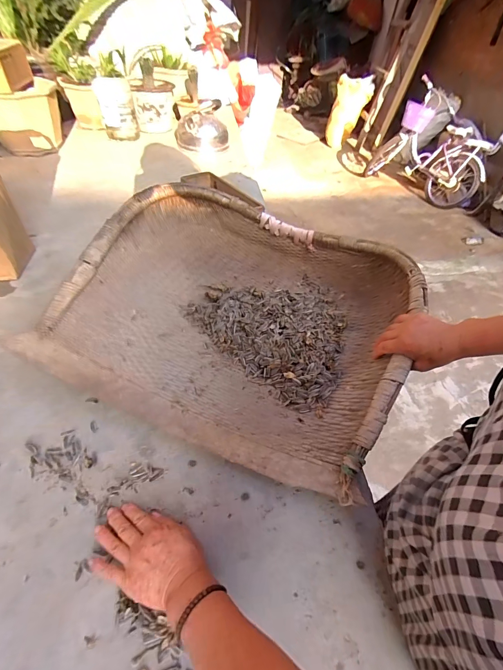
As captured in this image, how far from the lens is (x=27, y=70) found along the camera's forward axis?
3.885ft

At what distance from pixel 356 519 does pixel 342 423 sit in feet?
0.46

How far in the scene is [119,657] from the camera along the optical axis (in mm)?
333

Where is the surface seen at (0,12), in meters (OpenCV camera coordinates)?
(-0.839, -1.076, 1.235)

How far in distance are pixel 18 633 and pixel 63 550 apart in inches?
3.28

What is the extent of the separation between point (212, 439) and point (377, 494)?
36.54 inches

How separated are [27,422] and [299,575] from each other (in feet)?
1.56

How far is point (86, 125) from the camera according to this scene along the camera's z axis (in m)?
1.50

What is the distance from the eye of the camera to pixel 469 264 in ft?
7.04

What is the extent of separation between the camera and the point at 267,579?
0.39m

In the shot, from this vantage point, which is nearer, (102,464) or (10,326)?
(102,464)

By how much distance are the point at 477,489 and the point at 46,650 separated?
1.533 ft

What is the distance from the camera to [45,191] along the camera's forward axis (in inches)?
44.39

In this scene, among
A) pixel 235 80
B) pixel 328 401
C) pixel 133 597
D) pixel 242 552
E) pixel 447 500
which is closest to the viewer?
pixel 447 500

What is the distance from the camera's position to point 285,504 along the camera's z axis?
45.4 cm

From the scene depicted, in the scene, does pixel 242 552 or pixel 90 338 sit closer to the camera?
pixel 242 552

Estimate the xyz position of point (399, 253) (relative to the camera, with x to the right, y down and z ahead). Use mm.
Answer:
(304, -164, 664)

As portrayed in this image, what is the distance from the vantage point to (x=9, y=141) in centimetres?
123.1

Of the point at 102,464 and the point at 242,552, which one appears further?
the point at 102,464

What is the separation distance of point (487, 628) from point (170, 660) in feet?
1.11

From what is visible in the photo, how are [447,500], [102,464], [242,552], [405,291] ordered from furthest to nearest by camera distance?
[405,291] → [102,464] → [242,552] → [447,500]

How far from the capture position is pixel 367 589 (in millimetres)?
379

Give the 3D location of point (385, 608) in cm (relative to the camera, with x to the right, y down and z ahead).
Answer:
(16.6, 33.9, 36.6)
